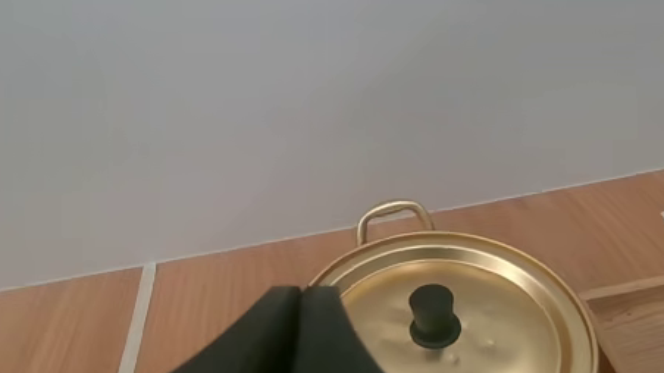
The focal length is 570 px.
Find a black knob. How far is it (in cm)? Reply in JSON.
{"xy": [437, 326], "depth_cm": 29.9}
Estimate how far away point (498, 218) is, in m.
0.507
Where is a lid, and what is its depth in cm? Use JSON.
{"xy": [466, 322], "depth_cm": 31.5}
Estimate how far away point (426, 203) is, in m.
0.521
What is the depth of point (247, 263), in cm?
49.6
